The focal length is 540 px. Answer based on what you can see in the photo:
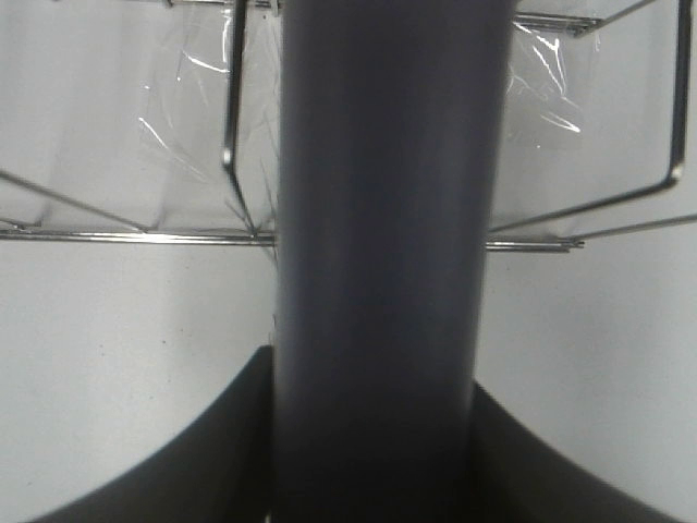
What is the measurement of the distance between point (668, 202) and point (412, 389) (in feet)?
0.551

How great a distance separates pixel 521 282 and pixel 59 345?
0.525ft

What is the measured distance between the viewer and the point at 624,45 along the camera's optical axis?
0.200m

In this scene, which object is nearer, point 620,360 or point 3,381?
point 3,381

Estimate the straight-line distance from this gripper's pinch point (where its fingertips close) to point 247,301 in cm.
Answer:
7.8

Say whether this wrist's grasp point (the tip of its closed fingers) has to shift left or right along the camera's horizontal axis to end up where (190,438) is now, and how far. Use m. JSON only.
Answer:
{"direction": "left", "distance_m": 0.023}

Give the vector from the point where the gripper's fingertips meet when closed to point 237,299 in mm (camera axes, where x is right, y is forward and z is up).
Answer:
(-39, 68, 12)

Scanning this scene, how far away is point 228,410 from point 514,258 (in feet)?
0.446

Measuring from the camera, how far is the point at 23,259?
181 mm

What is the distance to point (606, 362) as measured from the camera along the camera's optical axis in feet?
0.657

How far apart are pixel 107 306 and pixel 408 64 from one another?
0.148 m

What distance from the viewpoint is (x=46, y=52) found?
0.594ft

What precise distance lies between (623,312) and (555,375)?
0.112ft

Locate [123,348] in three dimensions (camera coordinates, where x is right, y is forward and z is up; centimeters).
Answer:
(-7.6, 18.4, -3.5)

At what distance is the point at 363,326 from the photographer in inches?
3.01

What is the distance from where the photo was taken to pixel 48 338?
0.597ft

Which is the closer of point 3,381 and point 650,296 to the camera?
point 3,381

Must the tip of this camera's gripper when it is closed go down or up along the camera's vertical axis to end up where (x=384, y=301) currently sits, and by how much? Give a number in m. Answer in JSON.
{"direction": "up", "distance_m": 0.023}

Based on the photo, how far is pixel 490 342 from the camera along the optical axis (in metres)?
0.196

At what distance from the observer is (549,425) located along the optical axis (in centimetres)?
19.8

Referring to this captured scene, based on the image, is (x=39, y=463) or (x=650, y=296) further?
(x=650, y=296)

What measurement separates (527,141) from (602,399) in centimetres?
9.8

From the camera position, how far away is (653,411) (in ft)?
0.663

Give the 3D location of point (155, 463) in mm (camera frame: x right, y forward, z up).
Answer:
(-26, 73, -29)

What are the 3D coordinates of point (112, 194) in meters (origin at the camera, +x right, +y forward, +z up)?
(-0.079, 0.184, 0.016)
